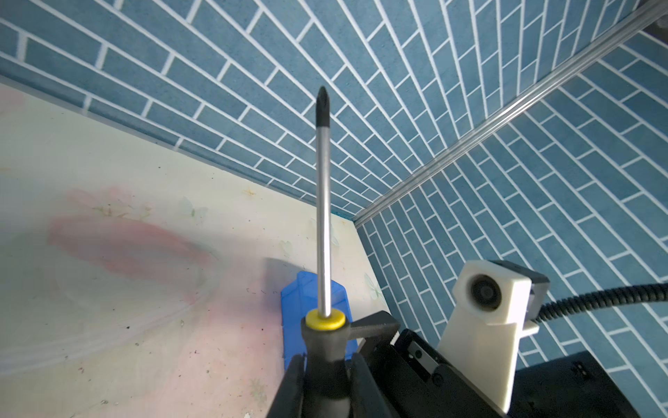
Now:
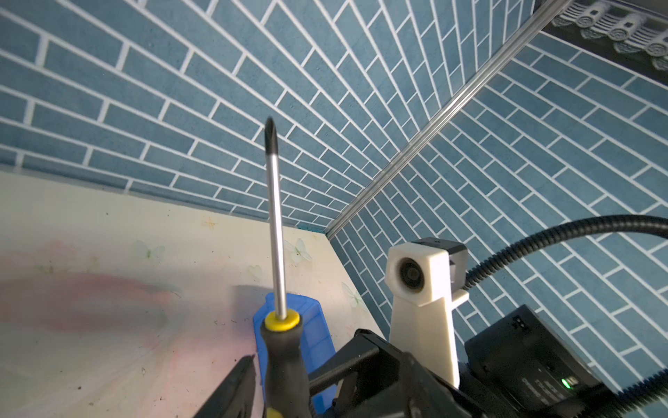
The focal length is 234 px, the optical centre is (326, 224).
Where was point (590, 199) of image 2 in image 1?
[663, 233]
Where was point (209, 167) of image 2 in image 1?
[256, 136]
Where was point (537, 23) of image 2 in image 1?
[638, 21]
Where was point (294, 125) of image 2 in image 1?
[346, 105]
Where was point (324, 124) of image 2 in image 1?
[376, 108]
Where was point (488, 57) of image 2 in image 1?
[570, 55]
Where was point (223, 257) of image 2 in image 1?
[259, 228]
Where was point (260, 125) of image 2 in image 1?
[312, 100]
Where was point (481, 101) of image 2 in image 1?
[550, 105]
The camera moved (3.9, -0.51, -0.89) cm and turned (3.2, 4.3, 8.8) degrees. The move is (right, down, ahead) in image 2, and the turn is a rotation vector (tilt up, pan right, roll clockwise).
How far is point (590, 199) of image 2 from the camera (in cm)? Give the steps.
Match in image 1: (663, 233)
Lens distortion: small
With the camera's turn undone = (663, 233) rotated by (-3.2, -4.3, -8.8) degrees = (612, 199)
Disparity in x = 612 - 590 = 22 px
Pixels from centre = 612 - 326 = 286 px
Depth = (focal length * move right - pixels from centre * move ahead) / disparity = (234 * 3.9 - 286 * (-0.89)) / 22 = (912.6 - (-254.54)) / 22 = 1167.14 / 22 = 53.1 cm
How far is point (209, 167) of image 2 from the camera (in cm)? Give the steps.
Match in image 1: (256, 136)
Lens distortion: small
With the camera's turn undone = (256, 136) rotated by (-3.2, -4.3, -8.8) degrees = (226, 161)
Disparity in x = 226 - 209 = 17 px
Pixels from centre = 226 - 326 = -100 px
Depth = (focal length * move right - pixels from centre * move ahead) / disparity = (234 * 3.9 - (-100) * (-0.89)) / 17 = (912.6 - 89) / 17 = 823.6 / 17 = 48.4 cm
